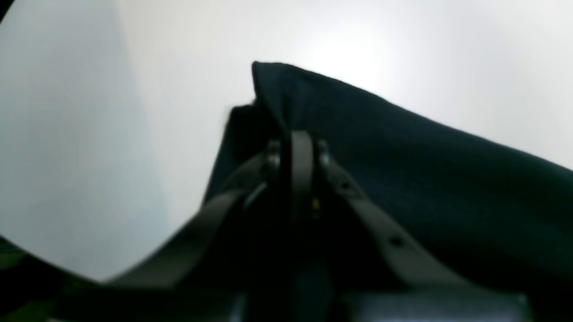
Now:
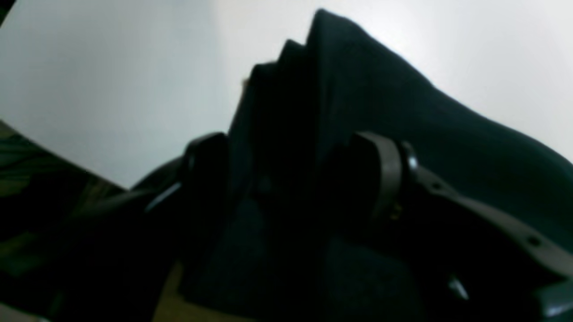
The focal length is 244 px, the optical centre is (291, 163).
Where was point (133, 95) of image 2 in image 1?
[58, 161]
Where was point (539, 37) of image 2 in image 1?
[469, 37]
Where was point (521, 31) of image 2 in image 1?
[449, 34]
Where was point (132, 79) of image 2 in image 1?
[57, 145]
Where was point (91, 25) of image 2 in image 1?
[13, 99]
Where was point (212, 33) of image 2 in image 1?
[135, 88]
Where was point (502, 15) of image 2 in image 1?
[426, 24]
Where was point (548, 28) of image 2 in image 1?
[476, 27]
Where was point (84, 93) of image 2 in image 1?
[10, 166]
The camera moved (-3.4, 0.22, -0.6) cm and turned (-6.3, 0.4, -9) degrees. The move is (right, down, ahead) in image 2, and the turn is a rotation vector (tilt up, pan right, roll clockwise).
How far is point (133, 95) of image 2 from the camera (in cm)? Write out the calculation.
Same point in image 1: (58, 161)
Lens distortion: small
With the camera's turn undone = (58, 161) rotated by (6.3, -0.4, 9) degrees = (56, 97)
Parallax in x = 56 − 133 = -77 px
Pixels from centre = 56 − 291 = -235 px
Depth = (focal length × move right − pixels from centre × move ahead) ÷ parallax = (244 × (-3.4) − (-235) × (-0.6)) ÷ (-77) = (-829.6 − 141) ÷ (-77) = -970.6 ÷ (-77) = 12.6 cm
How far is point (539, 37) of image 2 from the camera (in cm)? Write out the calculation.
Same point in image 1: (469, 37)
Lens distortion: too large to triangulate
Depth ≈ 15.6 cm
